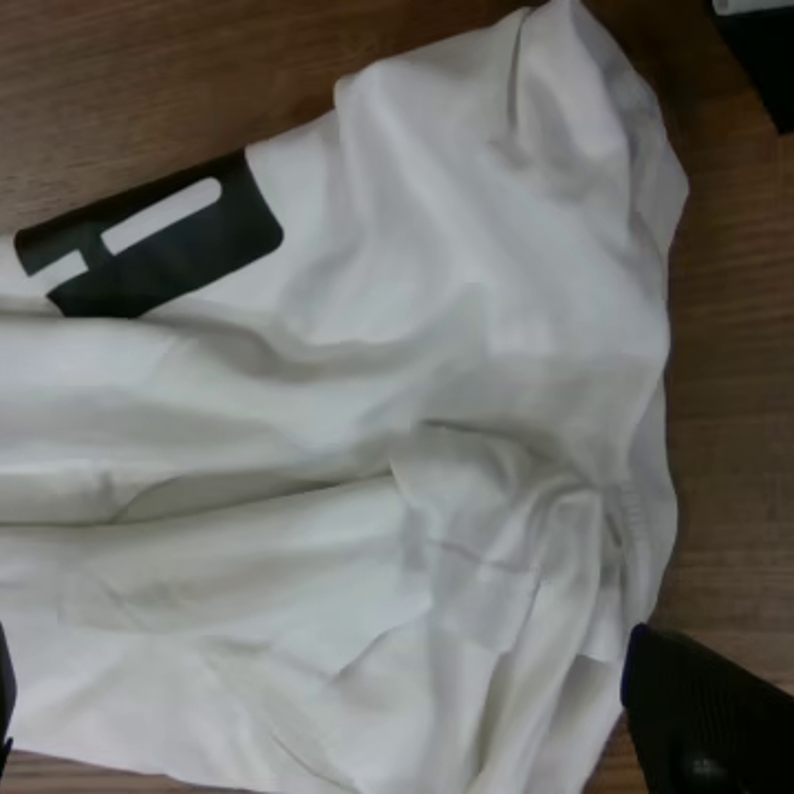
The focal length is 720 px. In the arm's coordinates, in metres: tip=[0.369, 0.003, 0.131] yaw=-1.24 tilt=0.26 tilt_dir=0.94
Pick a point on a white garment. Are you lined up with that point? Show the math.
White garment: pixel (292, 497)
Going straight down, the gripper lands at: (395, 434)
Offset right in the picture ~ -0.032 m
Offset up in the picture ~ -0.024 m
Picture right, in the arm's axes = (cos(yaw), sin(yaw)) = (cos(-1.24), sin(-1.24)) = (0.325, -0.946)
Picture up, in the arm's axes = (-sin(yaw), cos(yaw)) = (0.946, 0.325)
Move = offset right * picture right + offset up * picture up = -0.032 * (0.325, -0.946) + (-0.024) * (0.946, 0.325) = (-0.033, 0.022) m
New position = tip + move = (0.369, 0.003) + (-0.033, 0.022) = (0.336, 0.025) m
Distance to move = sqrt((-0.033)**2 + 0.022**2) = 0.040 m
Lined up (within 0.02 m)? 0.040 >= 0.02, so no
